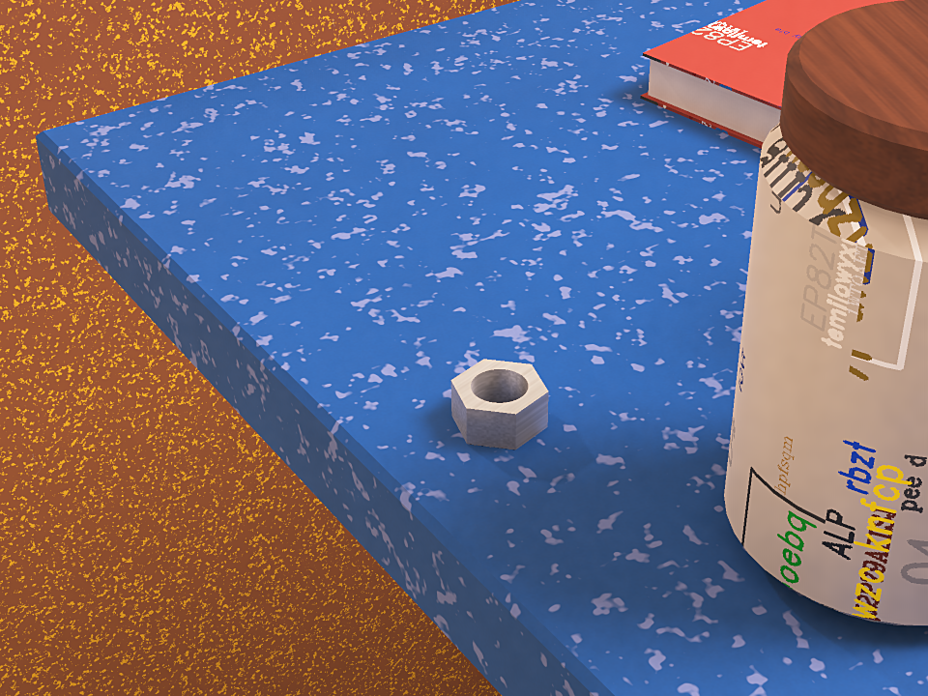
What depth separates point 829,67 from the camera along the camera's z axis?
26.3 centimetres

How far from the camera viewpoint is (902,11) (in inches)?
11.11

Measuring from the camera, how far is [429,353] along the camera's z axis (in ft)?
1.24

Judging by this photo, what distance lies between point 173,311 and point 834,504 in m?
0.21

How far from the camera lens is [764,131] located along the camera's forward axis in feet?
1.52

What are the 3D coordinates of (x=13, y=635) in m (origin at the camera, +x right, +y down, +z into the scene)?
(-0.275, 0.175, 0.949)

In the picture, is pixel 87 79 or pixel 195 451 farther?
pixel 195 451

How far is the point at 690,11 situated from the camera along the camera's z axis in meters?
0.55

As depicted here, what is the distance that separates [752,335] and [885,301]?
0.04 m

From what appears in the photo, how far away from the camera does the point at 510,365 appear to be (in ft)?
1.16

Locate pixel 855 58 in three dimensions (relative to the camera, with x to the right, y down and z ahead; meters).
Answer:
(0.067, -0.049, 0.265)

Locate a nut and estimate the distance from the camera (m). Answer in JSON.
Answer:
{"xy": [499, 404], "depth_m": 0.342}

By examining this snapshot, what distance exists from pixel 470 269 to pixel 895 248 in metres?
0.17

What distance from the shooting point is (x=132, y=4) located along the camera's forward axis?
798mm

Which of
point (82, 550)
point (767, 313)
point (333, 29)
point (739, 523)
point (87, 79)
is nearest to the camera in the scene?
point (767, 313)

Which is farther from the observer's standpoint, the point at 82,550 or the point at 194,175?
the point at 82,550

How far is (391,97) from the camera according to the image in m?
0.50

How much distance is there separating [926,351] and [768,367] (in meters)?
0.03
